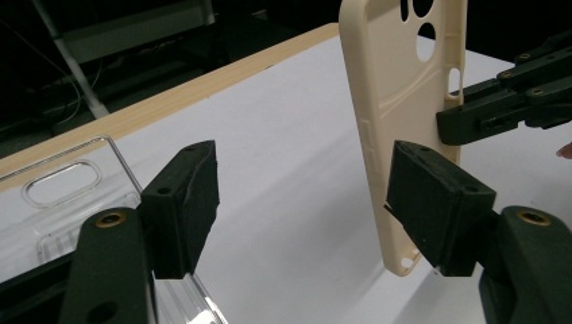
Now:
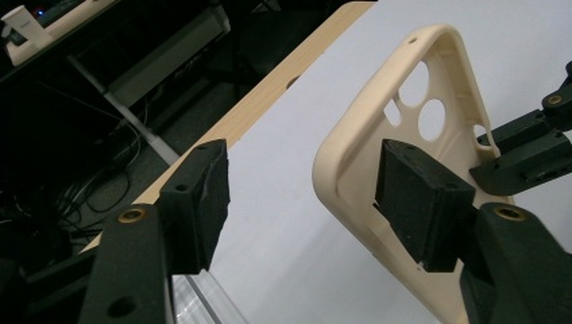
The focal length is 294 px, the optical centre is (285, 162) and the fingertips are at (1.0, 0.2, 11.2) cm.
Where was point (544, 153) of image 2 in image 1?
[498, 102]
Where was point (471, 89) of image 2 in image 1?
[461, 28]
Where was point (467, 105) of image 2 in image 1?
[451, 47]
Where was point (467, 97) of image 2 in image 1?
[455, 36]
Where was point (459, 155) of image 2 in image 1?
[432, 94]
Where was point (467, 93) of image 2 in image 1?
[456, 31]
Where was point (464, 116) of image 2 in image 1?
[446, 58]
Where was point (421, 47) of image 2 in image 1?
out of view
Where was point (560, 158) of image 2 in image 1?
[508, 109]
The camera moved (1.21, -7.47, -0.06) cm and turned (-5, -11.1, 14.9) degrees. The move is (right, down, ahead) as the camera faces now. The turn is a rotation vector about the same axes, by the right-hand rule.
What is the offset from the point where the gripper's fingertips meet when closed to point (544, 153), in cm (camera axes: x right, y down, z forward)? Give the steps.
Match in image 1: (498, 102)
Lens distortion: small
Without the rotation = (498, 102) rotated by (5, 11.1, -14.9) degrees = (576, -12)
Disparity in y = -12 − 153 = -165 px
Pixels from centre = -12 − 162 = -174 px
Depth = (focal length × move down − pixels from centre × move ahead) / disparity = (294 × (-7.47) − (-174) × (-0.06)) / (-165) = (-2196.18 − 10.44) / (-165) = -2206.62 / (-165) = 13.4 cm
Right of the camera = (x − centre x) × depth / focal length = (544 − 285) × 13.4 / 294 = 11.8 cm
Down from the camera = (y − centre y) × depth / focal length = (153 − 162) × 13.4 / 294 = -0.4 cm
Offset = (right, down, depth) − fingertips = (11.8, -0.4, 13.4) − (1.0, 0.2, 11.2) = (10.8, -0.6, 2.2) cm
Between the fingers? no
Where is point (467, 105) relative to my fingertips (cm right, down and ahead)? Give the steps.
Match in image 1: (451, 47)
Lens distortion: small
Without the rotation = (451, 47) rotated by (5, 11.1, -14.9) degrees = (499, -57)
Disparity in y = -57 − 105 = -162 px
Pixels from centre = -57 − 162 = -219 px
Depth = (focal length × move down − pixels from centre × move ahead) / disparity = (294 × (-7.47) − (-219) × (-0.06)) / (-162) = (-2196.18 − 13.14) / (-162) = -2209.32 / (-162) = 13.6 cm
Right of the camera = (x − centre x) × depth / focal length = (467 − 285) × 13.6 / 294 = 8.4 cm
Down from the camera = (y − centre y) × depth / focal length = (105 − 162) × 13.6 / 294 = -2.6 cm
Offset = (right, down, depth) − fingertips = (8.4, -2.6, 13.6) − (1.0, 0.2, 11.2) = (7.4, -2.8, 2.4) cm
Between the fingers? no
